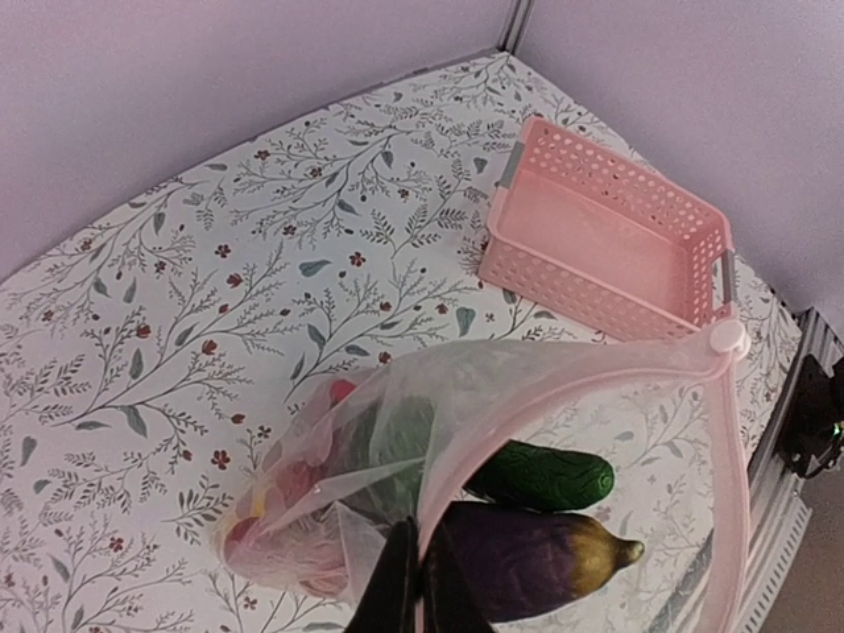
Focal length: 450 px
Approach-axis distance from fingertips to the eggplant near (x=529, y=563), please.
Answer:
about 5 cm
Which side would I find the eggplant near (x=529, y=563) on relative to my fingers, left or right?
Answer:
right
